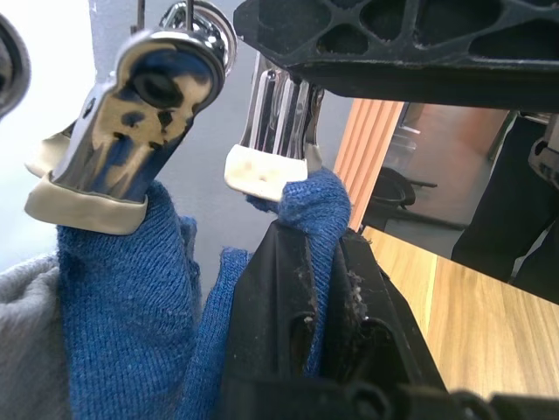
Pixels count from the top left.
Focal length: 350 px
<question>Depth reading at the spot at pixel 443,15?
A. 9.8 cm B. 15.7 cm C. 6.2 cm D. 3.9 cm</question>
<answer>C</answer>
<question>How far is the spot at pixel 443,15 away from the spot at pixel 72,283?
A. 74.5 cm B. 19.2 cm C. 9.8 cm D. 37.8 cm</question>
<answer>C</answer>
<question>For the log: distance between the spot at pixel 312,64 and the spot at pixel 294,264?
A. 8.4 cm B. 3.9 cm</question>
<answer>B</answer>
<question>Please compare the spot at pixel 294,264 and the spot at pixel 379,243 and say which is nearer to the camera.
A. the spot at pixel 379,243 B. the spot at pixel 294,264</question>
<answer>B</answer>
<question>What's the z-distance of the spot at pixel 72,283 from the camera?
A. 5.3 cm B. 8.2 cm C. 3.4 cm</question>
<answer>B</answer>
